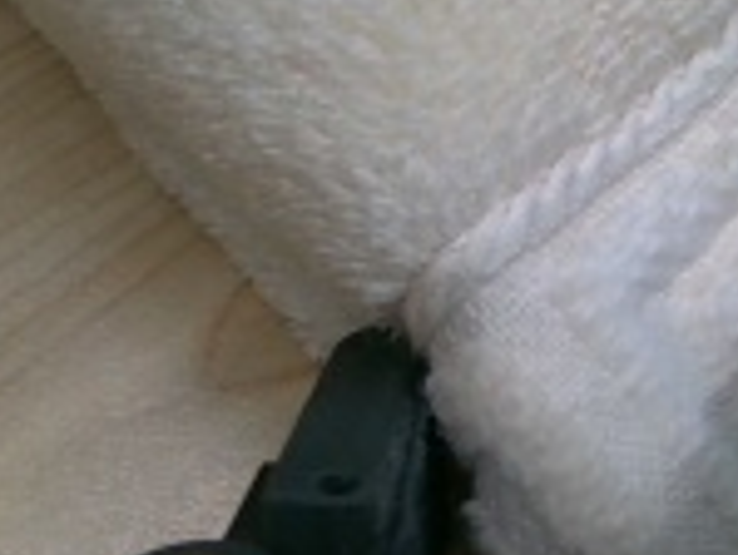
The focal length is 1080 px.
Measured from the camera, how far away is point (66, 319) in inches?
4.54

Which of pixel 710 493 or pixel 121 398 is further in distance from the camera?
pixel 121 398

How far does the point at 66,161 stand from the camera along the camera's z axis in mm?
124

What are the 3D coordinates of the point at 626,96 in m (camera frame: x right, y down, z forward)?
(0.026, -0.018, 0.106)

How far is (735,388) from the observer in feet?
0.309

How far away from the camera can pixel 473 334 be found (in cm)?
9.1

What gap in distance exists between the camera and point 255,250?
100mm

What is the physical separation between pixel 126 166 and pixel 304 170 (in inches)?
1.40

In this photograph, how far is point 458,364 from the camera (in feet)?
0.296

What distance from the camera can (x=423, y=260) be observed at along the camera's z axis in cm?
9.4

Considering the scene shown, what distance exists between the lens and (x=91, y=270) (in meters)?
0.118

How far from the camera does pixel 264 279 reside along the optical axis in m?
0.101

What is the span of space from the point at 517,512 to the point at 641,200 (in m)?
0.032

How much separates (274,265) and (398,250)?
12mm

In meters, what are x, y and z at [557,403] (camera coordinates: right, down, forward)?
(0.016, 0.011, 0.088)

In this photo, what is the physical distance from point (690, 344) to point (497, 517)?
0.024 meters

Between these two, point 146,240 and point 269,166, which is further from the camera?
point 146,240

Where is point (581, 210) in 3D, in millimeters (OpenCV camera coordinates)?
(20, -6, 97)

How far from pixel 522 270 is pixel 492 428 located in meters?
0.015

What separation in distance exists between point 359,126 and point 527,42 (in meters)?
0.021
